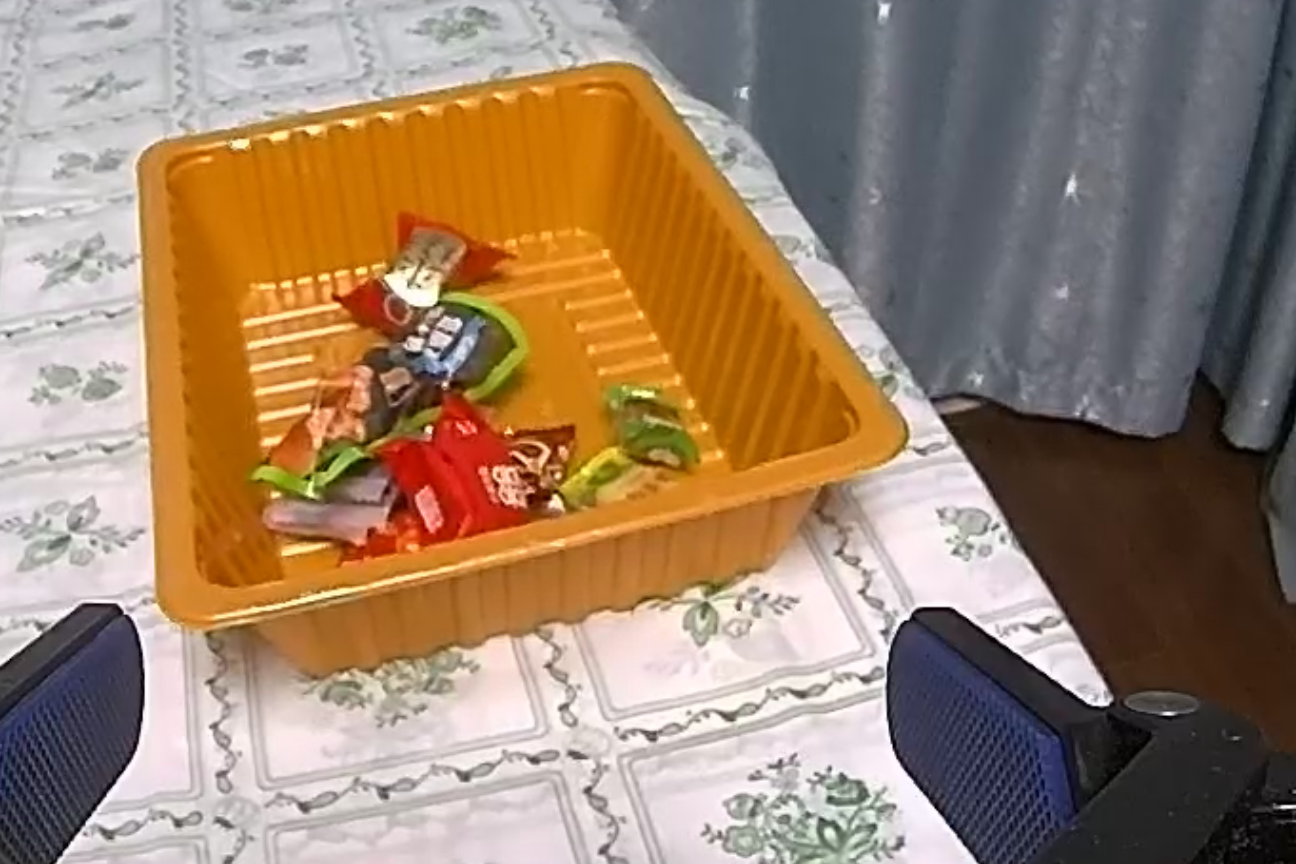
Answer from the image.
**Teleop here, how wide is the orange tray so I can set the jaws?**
21.4 cm

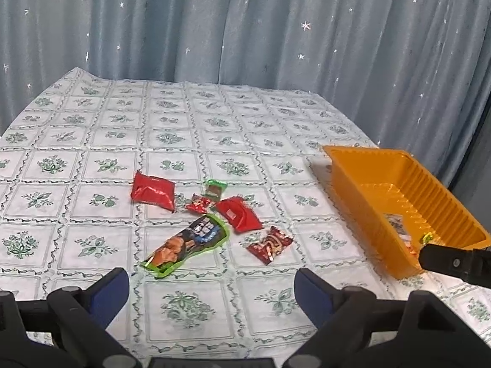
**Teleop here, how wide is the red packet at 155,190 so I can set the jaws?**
3.8 cm

